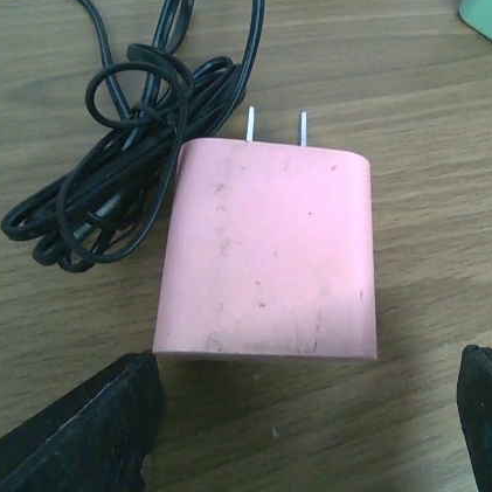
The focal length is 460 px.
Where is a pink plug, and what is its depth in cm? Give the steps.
Location: (265, 247)
Edges: (265, 358), (271, 144)
Size in the image = √((271 − 265)² + (358 − 144)²) = 214 px
True size ≈ 4.1 cm
Distance = focal length × true size ÷ size in the image = 460 × 4.1 ÷ 214 = 8.8 cm
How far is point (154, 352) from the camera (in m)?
0.080
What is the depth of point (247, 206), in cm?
8.8
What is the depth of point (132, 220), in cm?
10.3
